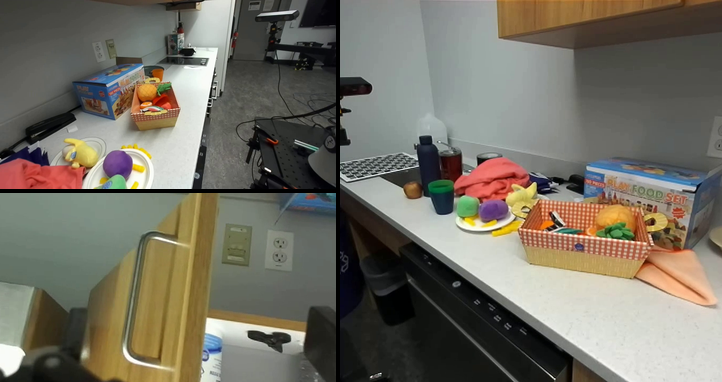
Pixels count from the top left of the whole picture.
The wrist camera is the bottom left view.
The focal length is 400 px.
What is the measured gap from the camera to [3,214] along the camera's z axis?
1.17 m

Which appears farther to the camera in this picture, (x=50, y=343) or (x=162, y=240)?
(x=50, y=343)

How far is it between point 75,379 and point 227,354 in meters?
0.91

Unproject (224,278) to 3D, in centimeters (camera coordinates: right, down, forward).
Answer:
(15.0, -2.5, 111.1)

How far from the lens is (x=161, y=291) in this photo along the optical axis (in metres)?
0.34

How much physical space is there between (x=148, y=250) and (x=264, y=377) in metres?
0.71

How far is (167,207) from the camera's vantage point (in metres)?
1.18

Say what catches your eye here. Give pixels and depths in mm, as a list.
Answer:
- open cabinet (257,326): 732 mm
- blue lid (213,343): 788 mm
- wooden cabinet door (194,291): 295 mm

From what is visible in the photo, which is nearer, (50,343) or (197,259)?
(197,259)

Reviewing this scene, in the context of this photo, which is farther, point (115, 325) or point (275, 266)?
point (275, 266)

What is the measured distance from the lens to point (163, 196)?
1.19 metres

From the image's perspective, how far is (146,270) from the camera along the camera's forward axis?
0.38 metres

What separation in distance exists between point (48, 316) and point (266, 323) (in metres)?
0.39

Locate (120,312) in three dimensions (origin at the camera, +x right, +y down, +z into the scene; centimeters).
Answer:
(-5.6, 2.9, 47.2)

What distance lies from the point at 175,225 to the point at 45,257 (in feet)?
2.83

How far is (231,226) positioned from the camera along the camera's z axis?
115.5 centimetres

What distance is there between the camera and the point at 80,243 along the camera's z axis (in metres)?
1.15

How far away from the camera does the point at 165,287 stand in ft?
1.10
